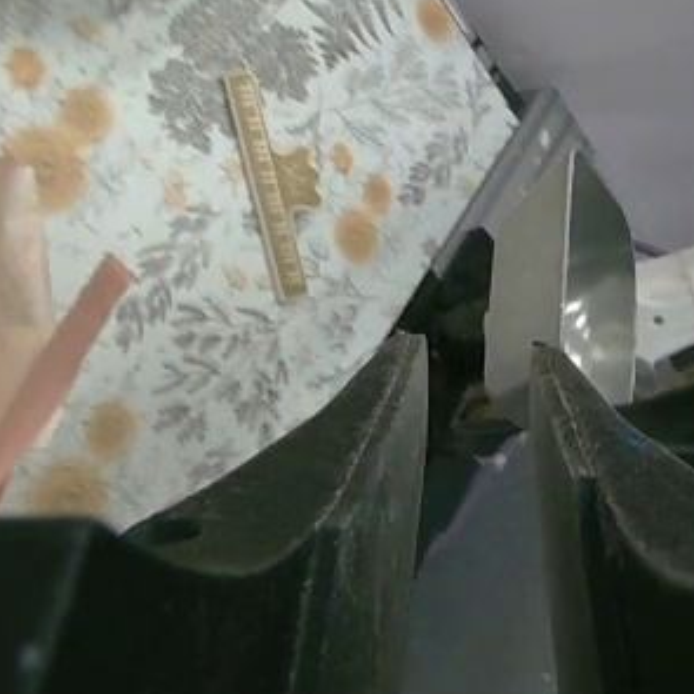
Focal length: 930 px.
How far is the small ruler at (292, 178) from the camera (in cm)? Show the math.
Real size ≈ 4.3 cm
Edges: (251, 189), (317, 172)
Apparent size = √((317 − 251)² + (189 − 172)²) = 68 px
Distance from the camera = focal length × real size / apparent size = 930 × 4.3 / 68 = 58.8 cm
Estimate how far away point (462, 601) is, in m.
0.667
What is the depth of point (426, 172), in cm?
72.2
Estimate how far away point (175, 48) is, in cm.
56.1
